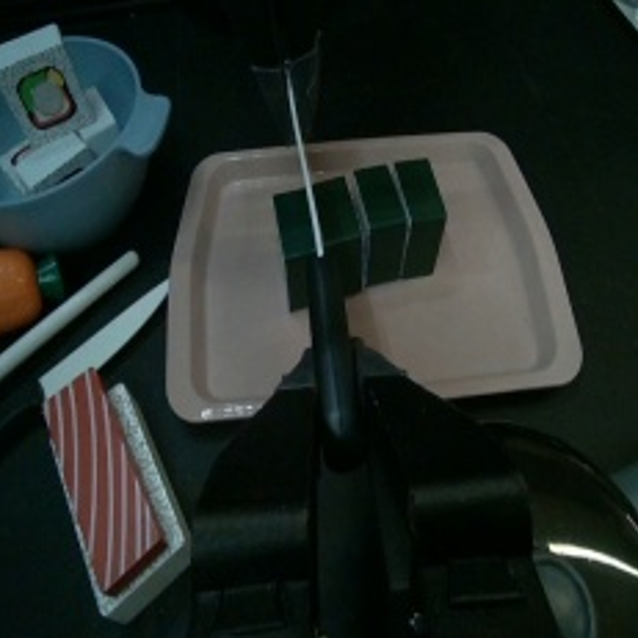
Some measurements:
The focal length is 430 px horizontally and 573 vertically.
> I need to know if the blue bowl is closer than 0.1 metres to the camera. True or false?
False.
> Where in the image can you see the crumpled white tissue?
I can't spot any crumpled white tissue.
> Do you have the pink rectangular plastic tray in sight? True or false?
True.
